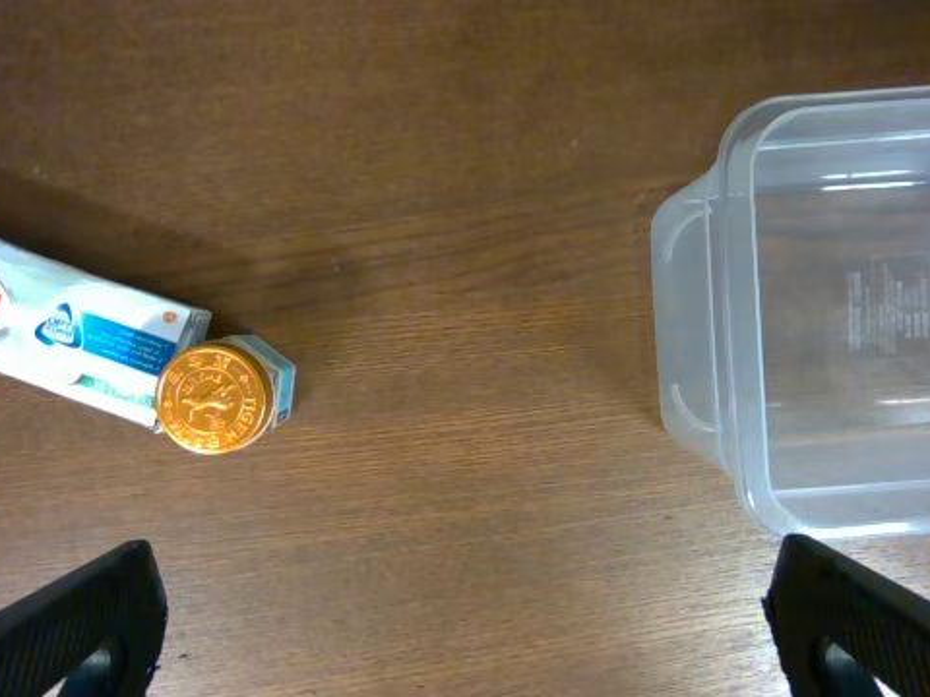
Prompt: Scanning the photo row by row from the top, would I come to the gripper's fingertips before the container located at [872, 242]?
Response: no

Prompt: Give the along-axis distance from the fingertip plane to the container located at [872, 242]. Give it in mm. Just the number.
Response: 208

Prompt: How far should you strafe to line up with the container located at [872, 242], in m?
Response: right: 0.183

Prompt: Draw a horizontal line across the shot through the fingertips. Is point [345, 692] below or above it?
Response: below

